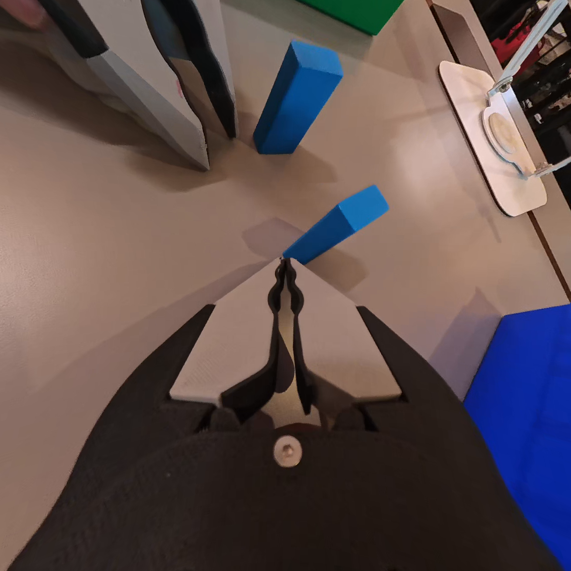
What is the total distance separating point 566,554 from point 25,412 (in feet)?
0.753

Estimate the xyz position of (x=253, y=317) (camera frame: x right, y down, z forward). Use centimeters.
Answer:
(-1.2, 1.2, 9.0)

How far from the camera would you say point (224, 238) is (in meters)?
0.144

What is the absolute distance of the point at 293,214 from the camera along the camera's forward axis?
0.169 metres

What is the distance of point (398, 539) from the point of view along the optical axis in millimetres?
39

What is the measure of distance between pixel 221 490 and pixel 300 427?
0.344 feet

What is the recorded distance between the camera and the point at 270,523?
0.135 ft

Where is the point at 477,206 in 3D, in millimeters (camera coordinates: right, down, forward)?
(223, -91, 282)

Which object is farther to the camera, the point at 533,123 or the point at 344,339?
the point at 533,123

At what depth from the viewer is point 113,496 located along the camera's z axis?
44 millimetres

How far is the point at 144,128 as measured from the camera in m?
0.138

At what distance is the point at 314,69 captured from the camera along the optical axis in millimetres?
119

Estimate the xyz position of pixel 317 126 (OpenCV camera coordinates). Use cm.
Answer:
(2.6, -12.9, 19.8)

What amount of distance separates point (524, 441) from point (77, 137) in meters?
0.304

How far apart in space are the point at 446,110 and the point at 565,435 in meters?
0.347

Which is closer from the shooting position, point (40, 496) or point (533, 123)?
point (40, 496)

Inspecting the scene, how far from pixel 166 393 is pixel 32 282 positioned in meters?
0.090

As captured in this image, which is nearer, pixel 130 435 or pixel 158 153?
pixel 130 435

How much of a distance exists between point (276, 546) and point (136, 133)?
17.8cm

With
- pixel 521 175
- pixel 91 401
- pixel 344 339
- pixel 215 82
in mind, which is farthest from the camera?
pixel 521 175

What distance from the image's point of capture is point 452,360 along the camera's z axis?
20.5 cm

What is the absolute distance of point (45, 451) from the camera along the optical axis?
94 millimetres

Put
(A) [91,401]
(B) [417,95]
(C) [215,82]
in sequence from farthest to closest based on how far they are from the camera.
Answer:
(B) [417,95], (C) [215,82], (A) [91,401]
